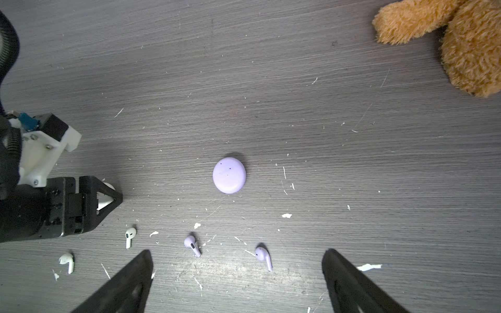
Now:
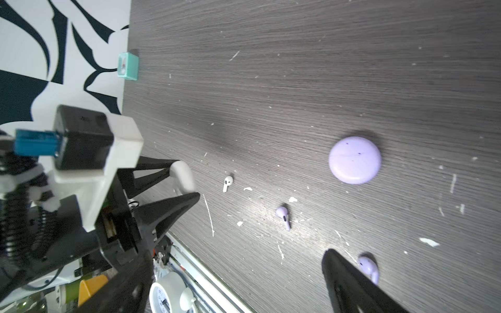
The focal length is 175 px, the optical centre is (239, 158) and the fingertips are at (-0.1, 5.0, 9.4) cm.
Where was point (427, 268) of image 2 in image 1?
[292, 235]
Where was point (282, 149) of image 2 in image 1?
[178, 183]
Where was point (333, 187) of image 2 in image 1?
[224, 201]
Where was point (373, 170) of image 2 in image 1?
[242, 178]
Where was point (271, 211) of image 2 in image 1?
[181, 245]
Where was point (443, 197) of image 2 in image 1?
[283, 182]
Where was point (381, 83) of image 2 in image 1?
[232, 120]
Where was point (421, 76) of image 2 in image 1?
[251, 113]
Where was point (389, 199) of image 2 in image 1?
[259, 195]
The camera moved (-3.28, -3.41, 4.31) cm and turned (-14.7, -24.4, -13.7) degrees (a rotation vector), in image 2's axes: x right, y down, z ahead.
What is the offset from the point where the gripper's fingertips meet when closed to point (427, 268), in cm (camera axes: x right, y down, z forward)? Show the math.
Same point in image 1: (292, 235)
Lens distortion: small
Corrected for the turn = (292, 235) rotated by (14.7, 24.4, 13.7) degrees = (361, 218)
Shift in x = 361 − 427 = -66 px
Pixels from centre = 361 − 239 = 122 px
Depth = (focal length × move right − pixels from centre × move ahead) / shift = (175 × (-3.28) − 122 × 4.31) / (-66) = (-574 − 525.82) / (-66) = -1099.82 / (-66) = 16.7 cm
Right of the camera ≈ 18.0 cm
Down from the camera ≈ 9.8 cm
From the fingertips = (right, down, depth) − fingertips = (18.0, 9.8, 16.7) − (-0.1, 5.0, 9.4) = (18.1, 4.8, 7.3) cm
Between the fingers? no
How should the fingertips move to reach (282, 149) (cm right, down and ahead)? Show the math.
Same point in image 1: (178, 183)
Lens distortion: small
Corrected for the turn = (178, 183) rotated by (14.7, 24.4, 13.7) degrees = (256, 132)
Shift in x = 256 − 282 = -26 px
Pixels from centre = 256 − 239 = 17 px
Depth = (focal length × move right − pixels from centre × move ahead) / shift = (175 × (-3.28) − 17 × 4.31) / (-26) = (-574 − 73.27) / (-26) = -647.27 / (-26) = 24.9 cm
Right of the camera = (x − centre x) × depth / focal length = (282 − 239) × 24.9 / 175 = 6.1 cm
Down from the camera = (y − centre y) × depth / focal length = (149 − 158) × 24.9 / 175 = -1.3 cm
From the fingertips = (right, down, depth) − fingertips = (6.1, -1.3, 24.9) − (-0.1, 5.0, 9.4) = (6.2, -6.3, 15.5) cm
Between the fingers? no
